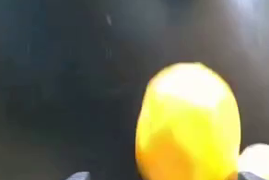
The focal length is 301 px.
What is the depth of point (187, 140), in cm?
11.4
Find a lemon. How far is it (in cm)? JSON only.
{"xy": [188, 133], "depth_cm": 11.4}
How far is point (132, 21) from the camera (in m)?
0.214
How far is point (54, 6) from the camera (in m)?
0.221
